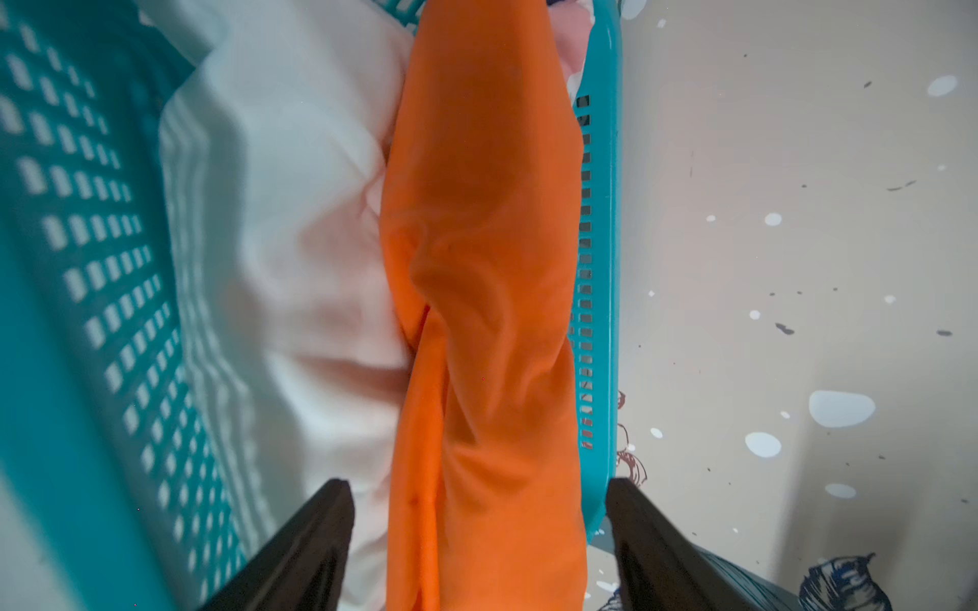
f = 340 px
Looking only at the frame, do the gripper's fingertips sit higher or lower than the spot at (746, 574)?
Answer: higher
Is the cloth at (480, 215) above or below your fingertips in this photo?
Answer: above
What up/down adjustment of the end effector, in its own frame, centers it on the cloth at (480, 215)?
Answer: up: 6 centimeters
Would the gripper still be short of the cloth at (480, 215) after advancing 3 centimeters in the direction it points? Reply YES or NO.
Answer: YES
